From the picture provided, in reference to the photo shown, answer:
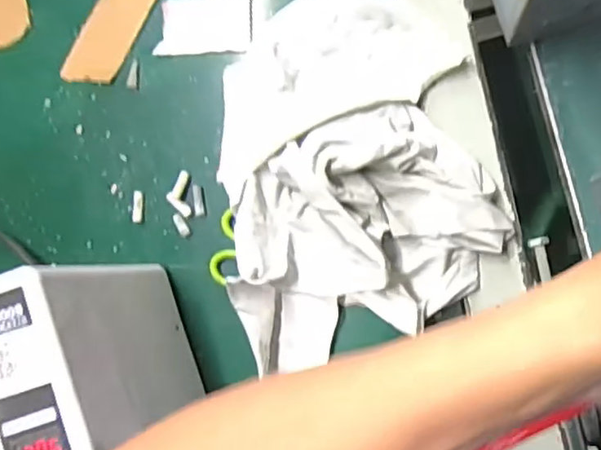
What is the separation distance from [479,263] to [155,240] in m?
0.25

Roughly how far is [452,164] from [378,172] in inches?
1.98

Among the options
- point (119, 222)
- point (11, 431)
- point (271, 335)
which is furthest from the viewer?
point (119, 222)

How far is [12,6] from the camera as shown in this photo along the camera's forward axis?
1.644 feet

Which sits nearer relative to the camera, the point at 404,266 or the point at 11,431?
the point at 11,431

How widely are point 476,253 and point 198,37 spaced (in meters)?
0.26

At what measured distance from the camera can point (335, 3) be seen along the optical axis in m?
0.43

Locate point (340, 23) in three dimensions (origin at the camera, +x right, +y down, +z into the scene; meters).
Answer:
(0.030, -0.143, 0.427)

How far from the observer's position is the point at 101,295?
0.45m

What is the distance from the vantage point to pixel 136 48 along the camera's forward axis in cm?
47.9

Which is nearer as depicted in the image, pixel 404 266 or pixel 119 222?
pixel 404 266

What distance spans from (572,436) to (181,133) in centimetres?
36.4

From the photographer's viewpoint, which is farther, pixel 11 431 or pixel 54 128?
pixel 54 128

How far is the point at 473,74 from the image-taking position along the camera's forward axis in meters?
0.41

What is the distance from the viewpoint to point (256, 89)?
16.57 inches

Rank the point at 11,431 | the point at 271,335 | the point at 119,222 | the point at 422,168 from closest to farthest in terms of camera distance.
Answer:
the point at 11,431 → the point at 422,168 → the point at 271,335 → the point at 119,222

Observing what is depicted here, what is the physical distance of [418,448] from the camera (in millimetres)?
168

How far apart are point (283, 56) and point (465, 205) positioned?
6.51 inches

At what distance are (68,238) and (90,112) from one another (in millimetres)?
100

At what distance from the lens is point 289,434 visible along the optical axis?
17.4cm

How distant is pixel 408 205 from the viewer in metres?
0.39

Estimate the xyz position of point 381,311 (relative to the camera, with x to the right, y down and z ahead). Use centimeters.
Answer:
(5.5, 5.9, 39.5)

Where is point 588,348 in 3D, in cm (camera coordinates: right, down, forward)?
(8.0, 3.4, 15.4)
